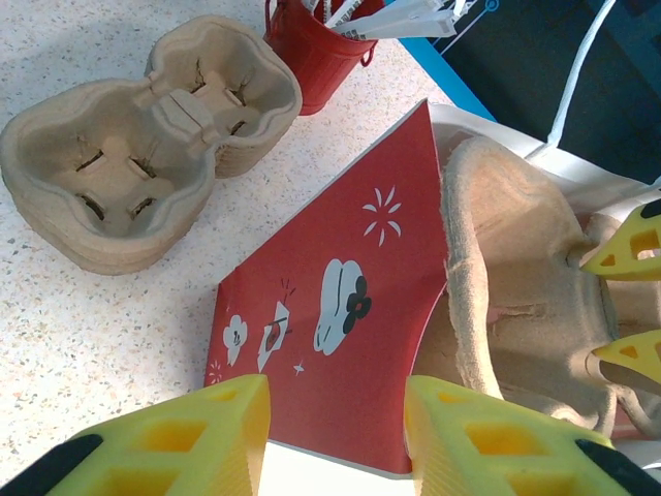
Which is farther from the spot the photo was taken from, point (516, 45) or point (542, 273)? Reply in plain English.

It would be point (516, 45).

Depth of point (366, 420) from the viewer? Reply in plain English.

Depth: 11.5 cm.

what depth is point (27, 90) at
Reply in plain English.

31.5 cm.

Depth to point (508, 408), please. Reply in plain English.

Approximately 7.1 cm.

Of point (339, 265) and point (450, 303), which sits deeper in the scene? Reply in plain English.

My answer is point (339, 265).

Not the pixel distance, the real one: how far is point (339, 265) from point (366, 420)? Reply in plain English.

Just about 5.5 cm.

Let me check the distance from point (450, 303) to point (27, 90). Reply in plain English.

Around 36.9 cm, point to point.

